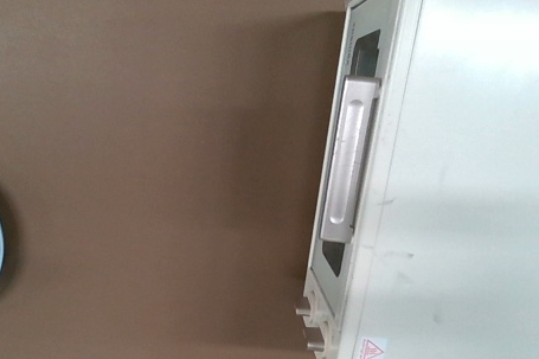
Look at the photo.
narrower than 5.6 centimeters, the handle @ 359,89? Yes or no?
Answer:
yes
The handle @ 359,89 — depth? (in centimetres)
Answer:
34.8
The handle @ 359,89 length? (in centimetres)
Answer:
13.1
